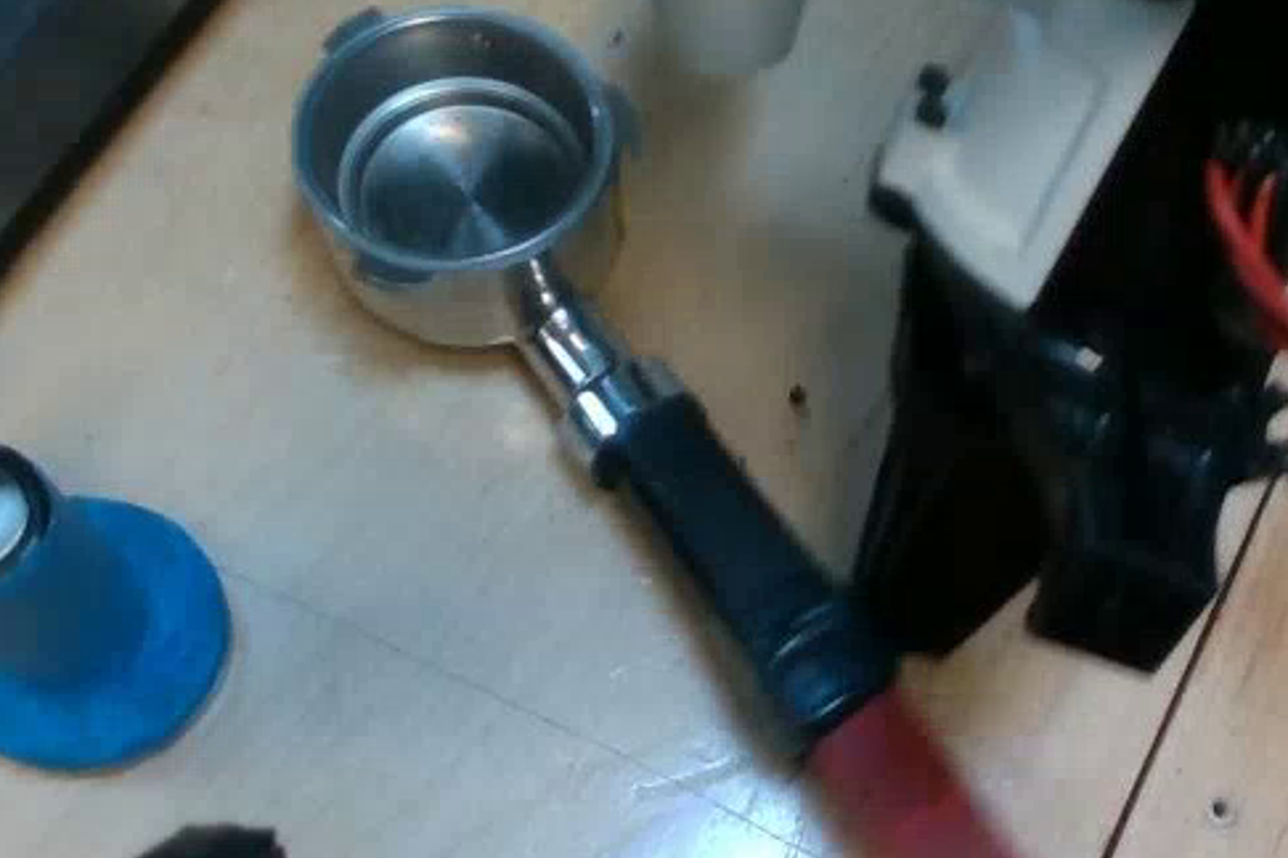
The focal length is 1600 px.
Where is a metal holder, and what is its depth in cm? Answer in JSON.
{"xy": [459, 154], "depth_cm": 32.5}
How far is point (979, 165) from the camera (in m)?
0.219
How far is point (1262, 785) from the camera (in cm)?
33.1
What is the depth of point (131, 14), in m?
0.309
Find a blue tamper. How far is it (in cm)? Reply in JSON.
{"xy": [88, 631], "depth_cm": 26.7}
